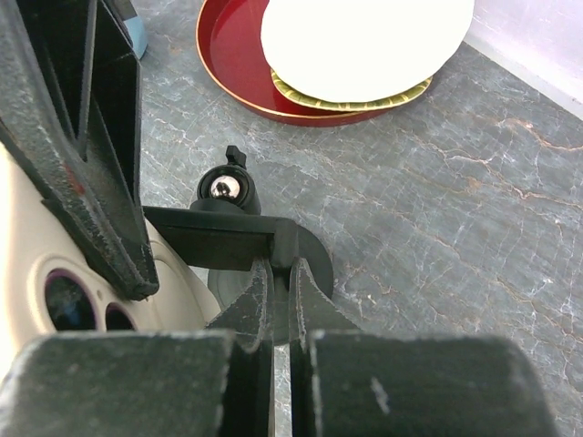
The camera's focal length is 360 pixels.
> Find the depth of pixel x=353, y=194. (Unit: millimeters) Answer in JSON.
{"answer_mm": 350}
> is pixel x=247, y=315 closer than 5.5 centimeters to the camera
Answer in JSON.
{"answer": false}
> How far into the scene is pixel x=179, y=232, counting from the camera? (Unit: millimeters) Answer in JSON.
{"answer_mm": 134}
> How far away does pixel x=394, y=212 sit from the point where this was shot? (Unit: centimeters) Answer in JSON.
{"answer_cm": 33.8}
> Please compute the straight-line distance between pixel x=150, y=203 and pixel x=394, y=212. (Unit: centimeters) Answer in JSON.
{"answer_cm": 24.4}
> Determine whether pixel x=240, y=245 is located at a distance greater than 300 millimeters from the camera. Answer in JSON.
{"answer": false}
